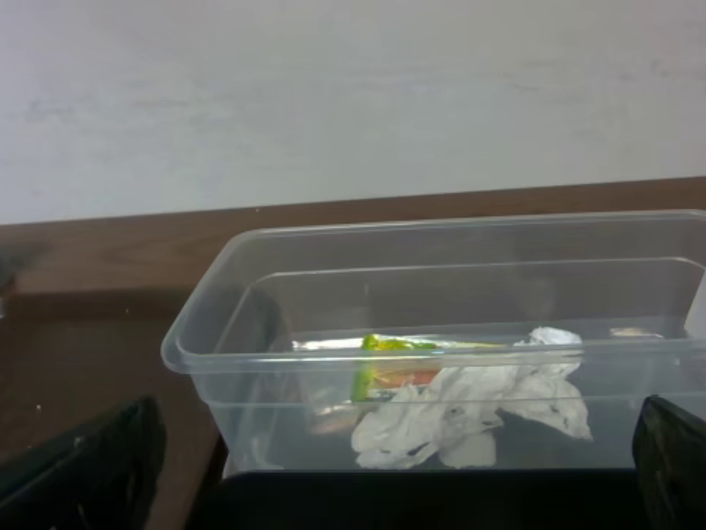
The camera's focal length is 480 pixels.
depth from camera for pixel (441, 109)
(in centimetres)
Roughly 55.6 cm.

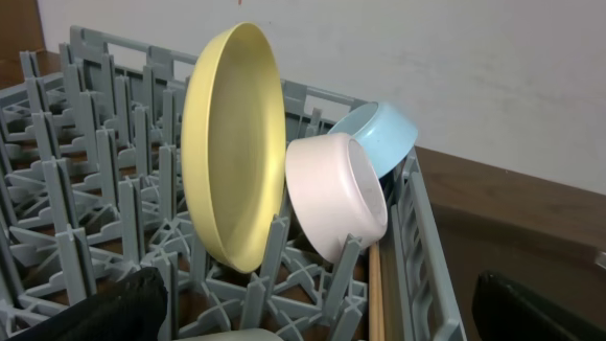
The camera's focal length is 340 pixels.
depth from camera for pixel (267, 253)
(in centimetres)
Roughly 23.8 cm.

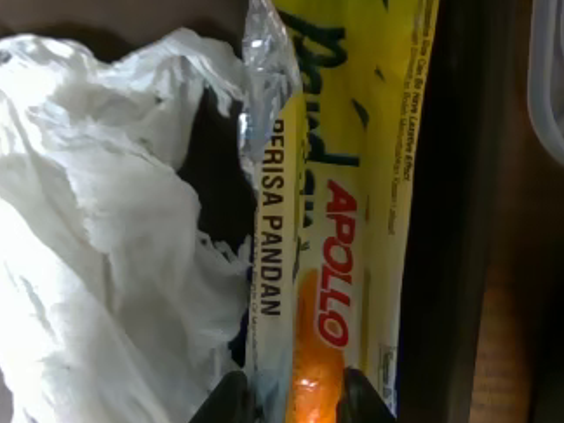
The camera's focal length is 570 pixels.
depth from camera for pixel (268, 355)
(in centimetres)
Roughly 9.2 cm.

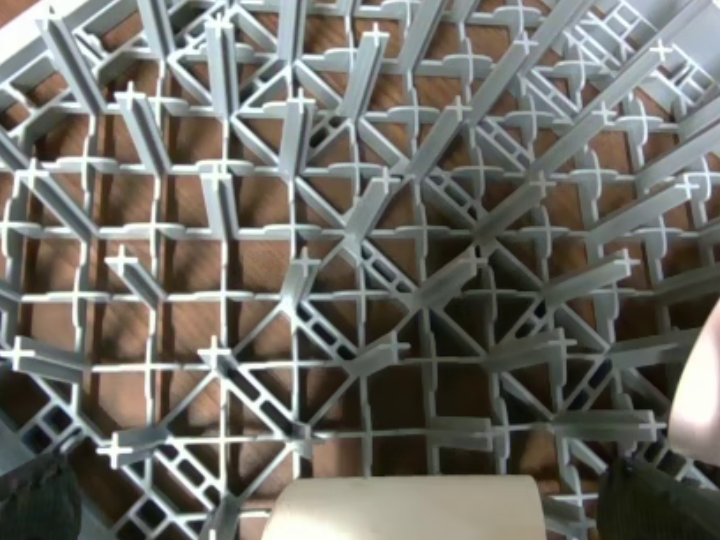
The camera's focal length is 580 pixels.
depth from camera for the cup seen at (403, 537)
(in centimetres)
Roughly 16.8 cm.

